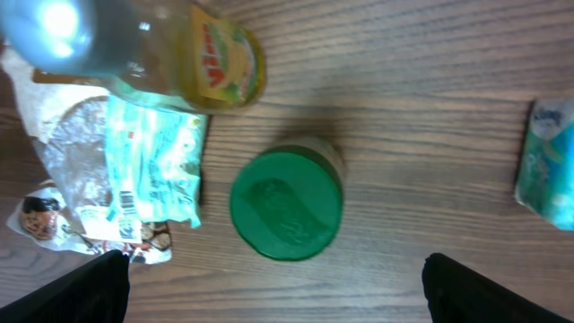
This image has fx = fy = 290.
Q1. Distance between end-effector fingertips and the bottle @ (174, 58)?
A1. The gap from the gripper tips to the bottle @ (174, 58) is around 0.092 metres.

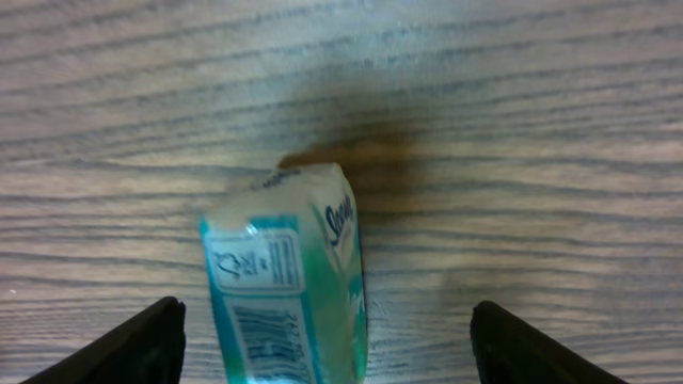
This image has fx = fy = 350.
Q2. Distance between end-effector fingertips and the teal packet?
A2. The gap from the gripper tips to the teal packet is around 0.041 metres.

